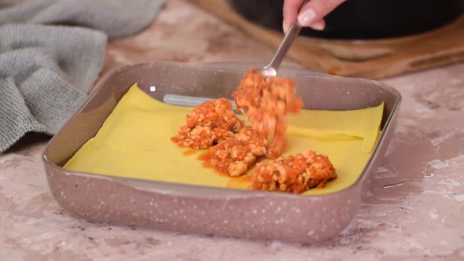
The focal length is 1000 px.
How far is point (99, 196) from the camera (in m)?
0.77
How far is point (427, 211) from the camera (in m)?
0.83
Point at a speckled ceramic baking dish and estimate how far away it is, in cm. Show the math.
Position in the image: (210, 200)
Opposite edges: (46, 165), (383, 156)
Apparent span = sqrt((383 - 46)^2 + (165 - 156)^2) = 337 px
Real span: about 25.7 cm
Depth = focal length * real span / apparent span = 1000 * 25.7 / 337 = 76.3 cm
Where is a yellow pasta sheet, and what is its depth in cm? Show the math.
Position in the image: (178, 164)
Opposite edges: (76, 152), (376, 138)
Apparent span = sqrt((376 - 76)^2 + (152 - 138)^2) = 300 px
Real span: about 26.4 cm
Depth = focal length * real span / apparent span = 1000 * 26.4 / 300 = 88.0 cm
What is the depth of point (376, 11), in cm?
110.3
